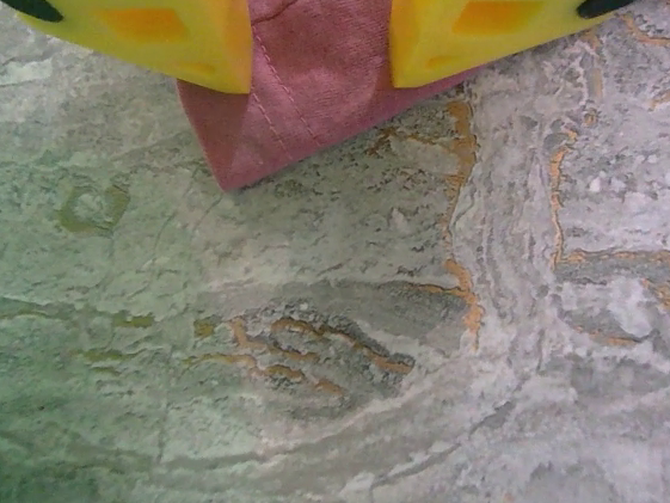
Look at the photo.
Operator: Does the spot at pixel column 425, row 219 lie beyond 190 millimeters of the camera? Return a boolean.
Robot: False
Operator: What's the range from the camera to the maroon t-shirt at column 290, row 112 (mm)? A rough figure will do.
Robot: 91 millimeters
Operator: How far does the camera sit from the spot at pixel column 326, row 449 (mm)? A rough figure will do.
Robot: 84 millimeters
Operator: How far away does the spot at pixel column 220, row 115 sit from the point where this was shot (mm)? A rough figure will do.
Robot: 92 millimeters
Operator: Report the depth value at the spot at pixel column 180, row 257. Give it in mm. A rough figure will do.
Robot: 90 millimeters
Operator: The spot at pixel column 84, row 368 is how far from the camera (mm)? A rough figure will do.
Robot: 87 millimeters
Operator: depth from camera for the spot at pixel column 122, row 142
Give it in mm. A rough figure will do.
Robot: 95 millimeters
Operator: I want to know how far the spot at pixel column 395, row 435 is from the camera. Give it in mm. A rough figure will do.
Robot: 84 millimeters
